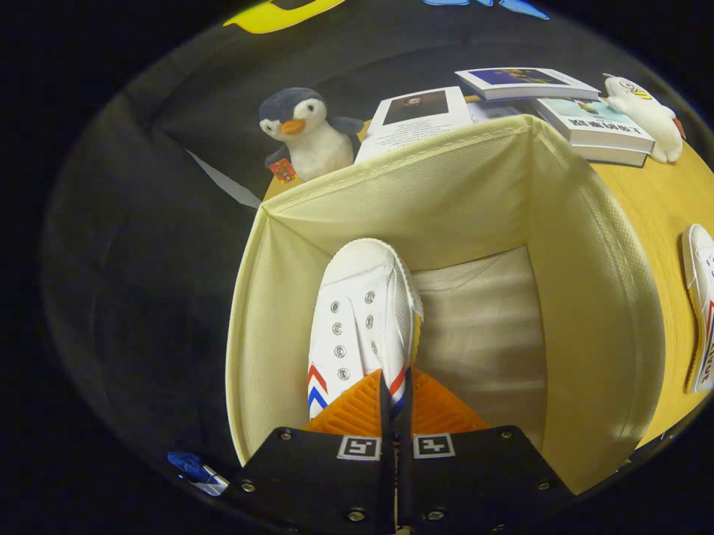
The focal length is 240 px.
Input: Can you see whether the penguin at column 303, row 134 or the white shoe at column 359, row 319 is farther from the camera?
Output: the penguin
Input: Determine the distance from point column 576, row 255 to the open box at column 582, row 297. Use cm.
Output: 2.7 centimetres
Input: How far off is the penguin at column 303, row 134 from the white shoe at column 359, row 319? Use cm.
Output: 32.2 centimetres
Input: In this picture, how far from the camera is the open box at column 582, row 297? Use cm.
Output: 8.6 centimetres
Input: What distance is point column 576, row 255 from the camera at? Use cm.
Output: 8.9 centimetres
